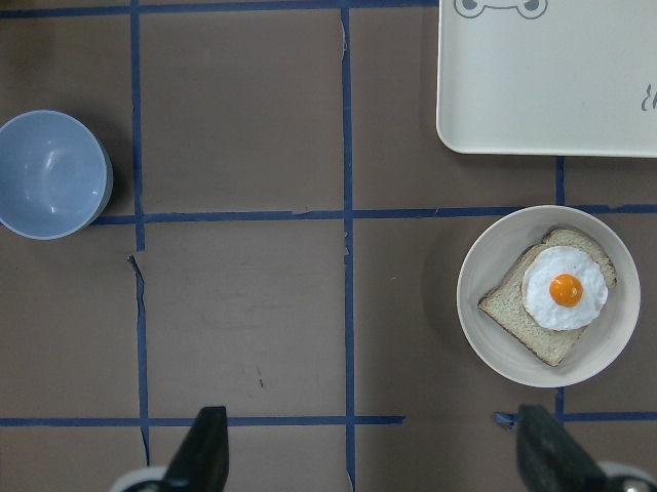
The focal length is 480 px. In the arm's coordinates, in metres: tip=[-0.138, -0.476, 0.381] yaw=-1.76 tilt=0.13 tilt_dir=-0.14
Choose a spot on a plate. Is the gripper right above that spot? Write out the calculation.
Plate: pixel (494, 253)
Spot straight below the gripper: (347, 304)
Error right in the picture: about 0.164 m
Error up in the picture: about 0.054 m
Picture right, in the arm's axes = (cos(yaw), sin(yaw)) = (cos(-1.76), sin(-1.76)) = (-0.188, -0.982)
Picture up, in the arm's axes = (-sin(yaw), cos(yaw)) = (0.982, -0.188)
Move = error right * picture right + error up * picture up = 0.164 * (-0.188, -0.982) + 0.054 * (0.982, -0.188) = (0.022, -0.171) m
Target = tip + move = (-0.138, -0.476) + (0.022, -0.171) = (-0.116, -0.647) m
Length of the move = sqrt(0.022^2 + (-0.171)^2) = 0.172 m
Lined up (within 0.02 m)? 0.172 >= 0.02, so no
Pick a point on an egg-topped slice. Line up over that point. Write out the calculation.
Egg-topped slice: pixel (565, 287)
Spot straight below the gripper: (347, 304)
Error right in the picture: about 0.231 m
Error up in the picture: about 0.016 m
Picture right, in the arm's axes = (cos(yaw), sin(yaw)) = (cos(-1.76), sin(-1.76)) = (-0.188, -0.982)
Picture up, in the arm's axes = (-sin(yaw), cos(yaw)) = (0.982, -0.188)
Move = error right * picture right + error up * picture up = 0.231 * (-0.188, -0.982) + 0.016 * (0.982, -0.188) = (-0.028, -0.230) m
Target = tip + move = (-0.138, -0.476) + (-0.028, -0.230) = (-0.166, -0.706) m
Length of the move = sqrt((-0.028)^2 + (-0.230)^2) = 0.232 m
Lined up before the move (within 0.02 m)? 0.232 >= 0.02, so no
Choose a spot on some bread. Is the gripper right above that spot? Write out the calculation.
Bread: pixel (550, 345)
Spot straight below the gripper: (347, 304)
Error right in the picture: about 0.220 m
Error up in the picture: about -0.048 m
Picture right, in the arm's axes = (cos(yaw), sin(yaw)) = (cos(-1.76), sin(-1.76)) = (-0.188, -0.982)
Picture up, in the arm's axes = (-sin(yaw), cos(yaw)) = (0.982, -0.188)
Move = error right * picture right + error up * picture up = 0.220 * (-0.188, -0.982) + (-0.048) * (0.982, -0.188) = (-0.088, -0.207) m
Target = tip + move = (-0.138, -0.476) + (-0.088, -0.207) = (-0.226, -0.683) m
Length of the move = sqrt((-0.088)^2 + (-0.207)^2) = 0.225 m
Lined up (within 0.02 m)? 0.225 >= 0.02, so no
